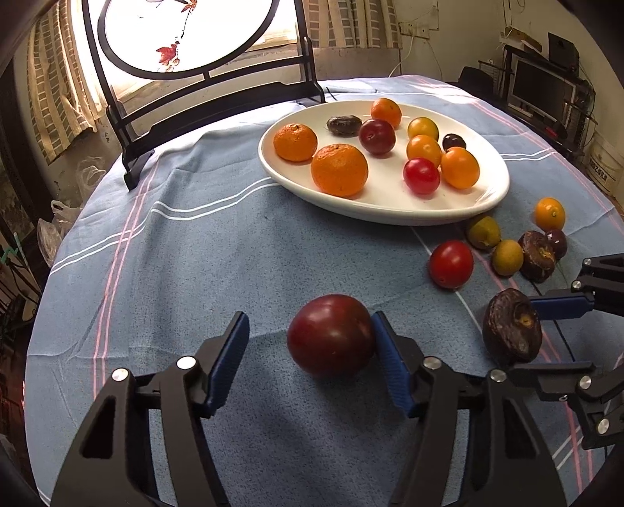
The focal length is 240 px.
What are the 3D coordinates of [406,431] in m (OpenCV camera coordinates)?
(0.047, 0.084, 0.086)

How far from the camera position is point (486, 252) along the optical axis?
0.483ft

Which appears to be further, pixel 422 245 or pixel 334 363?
pixel 422 245

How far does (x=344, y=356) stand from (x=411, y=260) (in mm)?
91

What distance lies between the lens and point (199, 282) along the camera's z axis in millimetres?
158

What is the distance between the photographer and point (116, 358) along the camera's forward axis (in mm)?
122

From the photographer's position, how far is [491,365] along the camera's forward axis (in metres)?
0.097

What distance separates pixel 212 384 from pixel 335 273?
10.5cm

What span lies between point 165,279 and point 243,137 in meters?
0.265

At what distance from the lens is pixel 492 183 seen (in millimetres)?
166

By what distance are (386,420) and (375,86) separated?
635mm

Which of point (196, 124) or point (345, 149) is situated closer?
point (345, 149)

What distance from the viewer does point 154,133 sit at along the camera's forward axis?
0.313 meters

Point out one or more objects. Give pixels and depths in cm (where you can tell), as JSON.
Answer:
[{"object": "dark red plum", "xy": [330, 340], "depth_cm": 9.2}, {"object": "white oval plate", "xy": [487, 194]}, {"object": "black framed round screen", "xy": [187, 35]}]

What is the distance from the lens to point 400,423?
8.9 centimetres

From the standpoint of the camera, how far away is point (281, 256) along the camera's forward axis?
0.164m

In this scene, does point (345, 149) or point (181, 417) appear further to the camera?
point (345, 149)

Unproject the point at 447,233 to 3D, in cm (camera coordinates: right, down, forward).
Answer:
(10.8, -1.8, 16.2)
